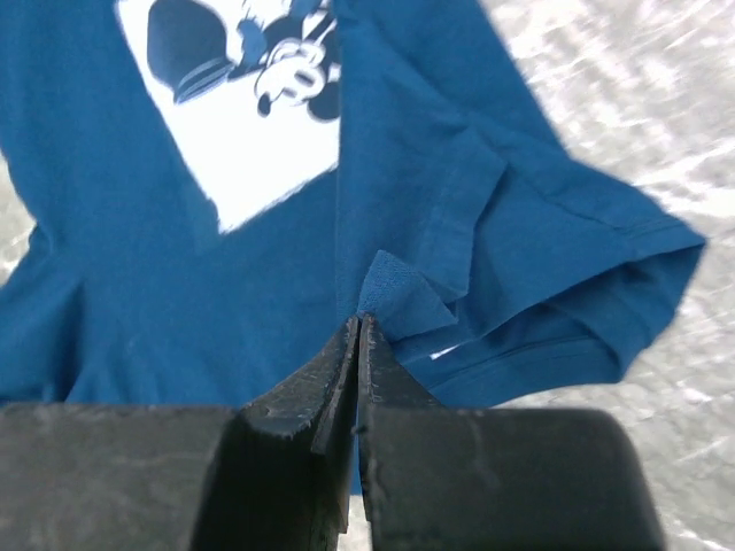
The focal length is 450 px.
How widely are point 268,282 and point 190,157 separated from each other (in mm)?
98

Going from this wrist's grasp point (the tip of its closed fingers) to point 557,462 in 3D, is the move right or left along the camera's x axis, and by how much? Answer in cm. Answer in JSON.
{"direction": "right", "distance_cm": 1.8}

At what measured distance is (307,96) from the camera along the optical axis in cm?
27.8

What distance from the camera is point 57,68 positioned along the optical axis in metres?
0.314

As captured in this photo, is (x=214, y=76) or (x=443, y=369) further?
(x=214, y=76)

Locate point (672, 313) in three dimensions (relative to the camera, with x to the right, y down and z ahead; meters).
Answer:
(0.155, 0.021, 0.234)

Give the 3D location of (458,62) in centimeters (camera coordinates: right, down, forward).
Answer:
(4.7, -12.1, 25.9)

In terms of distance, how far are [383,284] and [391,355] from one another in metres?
0.070

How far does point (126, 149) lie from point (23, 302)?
124 millimetres

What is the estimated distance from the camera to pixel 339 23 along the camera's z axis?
0.270m

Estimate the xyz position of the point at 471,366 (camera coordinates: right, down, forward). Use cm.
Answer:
(5.3, 5.3, 25.4)

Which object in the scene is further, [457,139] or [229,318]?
[229,318]

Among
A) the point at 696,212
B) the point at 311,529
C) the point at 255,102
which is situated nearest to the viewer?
the point at 311,529

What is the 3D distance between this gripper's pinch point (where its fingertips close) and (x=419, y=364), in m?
0.119

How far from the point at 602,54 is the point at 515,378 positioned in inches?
7.36

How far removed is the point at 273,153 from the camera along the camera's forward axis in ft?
0.924

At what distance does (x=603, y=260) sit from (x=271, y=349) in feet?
0.639

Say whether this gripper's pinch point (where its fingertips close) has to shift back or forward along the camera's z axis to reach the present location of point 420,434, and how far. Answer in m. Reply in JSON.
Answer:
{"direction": "back", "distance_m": 0.117}

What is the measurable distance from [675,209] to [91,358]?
367 millimetres

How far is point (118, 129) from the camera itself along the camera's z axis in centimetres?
30.3

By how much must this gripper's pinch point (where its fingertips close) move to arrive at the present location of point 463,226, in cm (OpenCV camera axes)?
(5.3, -4.4, 9.8)

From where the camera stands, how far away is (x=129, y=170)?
30.0 centimetres

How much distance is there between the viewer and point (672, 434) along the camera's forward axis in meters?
0.237

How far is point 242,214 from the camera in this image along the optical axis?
0.285 meters

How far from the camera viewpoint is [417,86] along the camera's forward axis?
0.838ft

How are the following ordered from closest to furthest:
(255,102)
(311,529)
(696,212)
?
(311,529) < (696,212) < (255,102)
